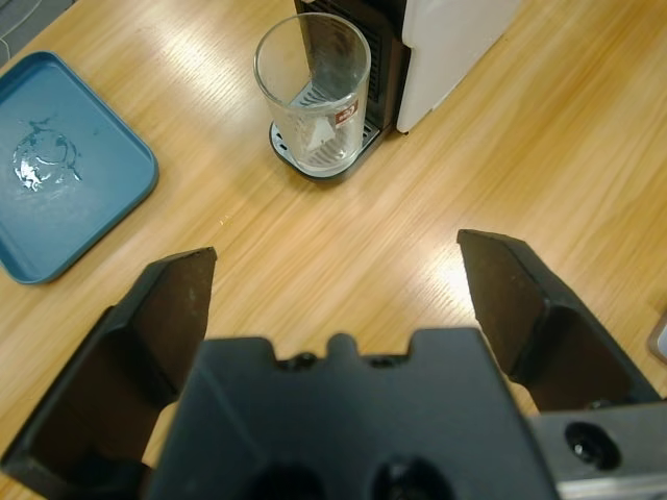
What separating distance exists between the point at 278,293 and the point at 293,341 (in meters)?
0.044

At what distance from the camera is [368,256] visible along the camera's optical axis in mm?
276

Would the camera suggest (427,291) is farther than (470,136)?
No

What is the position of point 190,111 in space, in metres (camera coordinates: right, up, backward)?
(-0.152, 0.161, -0.313)

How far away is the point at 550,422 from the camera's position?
1.89 inches

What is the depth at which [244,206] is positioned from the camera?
0.290 metres

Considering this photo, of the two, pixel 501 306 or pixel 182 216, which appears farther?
pixel 182 216

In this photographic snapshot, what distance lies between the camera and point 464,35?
0.237m

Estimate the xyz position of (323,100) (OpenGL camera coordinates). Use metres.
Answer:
(-0.015, 0.151, -0.274)

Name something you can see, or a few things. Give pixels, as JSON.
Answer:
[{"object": "drip tray", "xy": [283, 147]}]

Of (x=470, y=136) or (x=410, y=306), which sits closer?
(x=410, y=306)

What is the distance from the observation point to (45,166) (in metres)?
0.304

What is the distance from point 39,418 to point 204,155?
0.295 metres

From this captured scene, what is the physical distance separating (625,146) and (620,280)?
132 mm

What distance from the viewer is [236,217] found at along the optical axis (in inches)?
11.35

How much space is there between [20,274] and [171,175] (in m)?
0.166

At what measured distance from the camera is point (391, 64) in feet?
0.666

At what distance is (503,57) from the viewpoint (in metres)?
0.311
